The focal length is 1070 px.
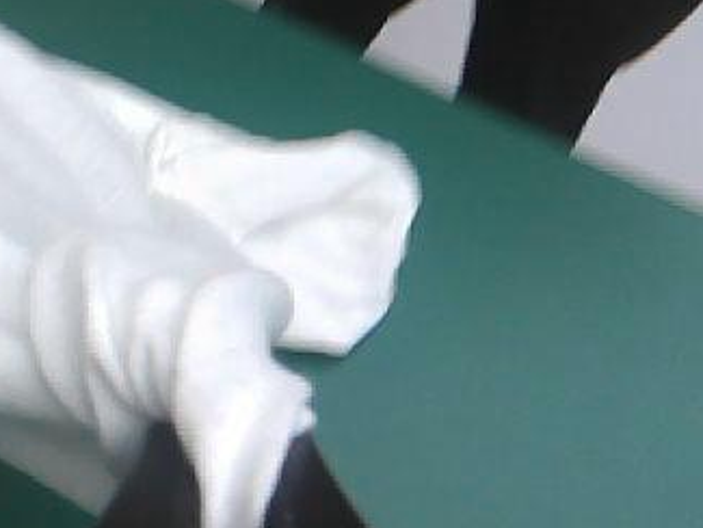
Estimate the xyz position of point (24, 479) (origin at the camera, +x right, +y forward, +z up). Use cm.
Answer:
(-13.1, 42.2, -8.7)

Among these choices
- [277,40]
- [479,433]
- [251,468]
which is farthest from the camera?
[277,40]

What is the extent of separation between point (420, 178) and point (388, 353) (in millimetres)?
102

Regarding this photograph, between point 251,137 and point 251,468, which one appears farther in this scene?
point 251,137

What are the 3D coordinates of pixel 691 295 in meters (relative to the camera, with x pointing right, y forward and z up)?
(0.160, 0.538, -0.014)

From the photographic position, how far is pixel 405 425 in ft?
1.545

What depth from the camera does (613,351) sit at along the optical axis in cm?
51.2

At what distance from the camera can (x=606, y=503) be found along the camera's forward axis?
0.472m

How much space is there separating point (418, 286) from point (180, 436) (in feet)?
1.313

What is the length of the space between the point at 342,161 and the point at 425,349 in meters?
0.095

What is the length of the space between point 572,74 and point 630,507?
1.549 feet

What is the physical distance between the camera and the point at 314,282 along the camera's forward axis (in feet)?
1.569

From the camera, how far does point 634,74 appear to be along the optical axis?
1639mm

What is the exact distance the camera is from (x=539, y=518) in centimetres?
46.2

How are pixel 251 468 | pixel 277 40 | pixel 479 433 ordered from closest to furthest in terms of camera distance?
pixel 251 468 < pixel 479 433 < pixel 277 40

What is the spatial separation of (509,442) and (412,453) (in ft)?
0.143

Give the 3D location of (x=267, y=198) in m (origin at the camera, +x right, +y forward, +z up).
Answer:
(-0.038, 0.488, 0.030)

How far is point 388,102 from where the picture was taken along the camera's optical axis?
1.861ft

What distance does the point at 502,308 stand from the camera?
0.513 meters

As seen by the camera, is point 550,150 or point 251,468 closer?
point 251,468

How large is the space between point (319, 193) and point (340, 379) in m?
0.087

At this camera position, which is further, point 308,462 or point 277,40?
point 277,40

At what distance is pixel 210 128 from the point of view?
496mm
